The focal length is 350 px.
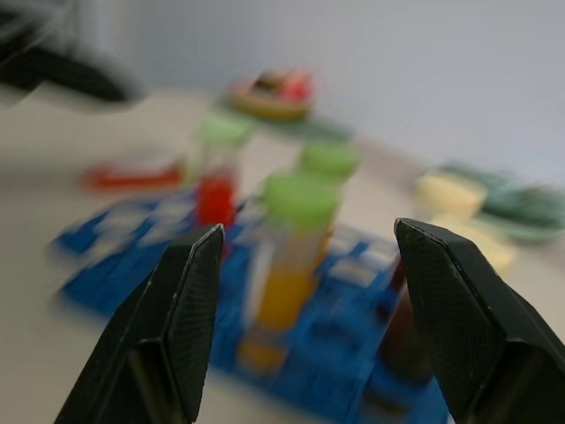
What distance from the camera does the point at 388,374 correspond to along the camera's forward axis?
0.166 m

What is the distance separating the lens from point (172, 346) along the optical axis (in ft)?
0.200

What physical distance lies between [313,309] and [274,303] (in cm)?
3.1

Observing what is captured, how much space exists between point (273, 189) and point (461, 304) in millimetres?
95

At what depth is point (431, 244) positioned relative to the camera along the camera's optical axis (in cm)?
8.1

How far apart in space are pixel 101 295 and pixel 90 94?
131 mm

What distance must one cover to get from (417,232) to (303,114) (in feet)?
2.425

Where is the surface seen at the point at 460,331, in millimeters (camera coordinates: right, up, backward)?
(35, -24, -68)

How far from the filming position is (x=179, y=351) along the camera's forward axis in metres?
0.064

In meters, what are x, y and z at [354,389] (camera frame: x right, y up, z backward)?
(0.036, -0.090, -0.174)

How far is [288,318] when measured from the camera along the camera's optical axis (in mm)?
179

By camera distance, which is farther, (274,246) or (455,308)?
(274,246)

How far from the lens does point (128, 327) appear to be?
61 millimetres

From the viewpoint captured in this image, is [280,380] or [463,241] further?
[280,380]

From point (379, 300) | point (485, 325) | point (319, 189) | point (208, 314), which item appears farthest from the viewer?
point (379, 300)

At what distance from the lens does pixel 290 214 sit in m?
0.148

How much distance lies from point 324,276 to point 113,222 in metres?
0.145

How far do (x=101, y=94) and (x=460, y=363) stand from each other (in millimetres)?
252

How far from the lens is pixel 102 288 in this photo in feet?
0.702

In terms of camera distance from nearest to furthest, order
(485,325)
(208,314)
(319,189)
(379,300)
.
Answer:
1. (485,325)
2. (208,314)
3. (319,189)
4. (379,300)

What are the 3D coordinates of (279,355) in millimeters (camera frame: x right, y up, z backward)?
(-1, -77, -184)

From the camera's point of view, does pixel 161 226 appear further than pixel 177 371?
Yes

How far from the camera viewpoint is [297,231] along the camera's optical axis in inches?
6.03
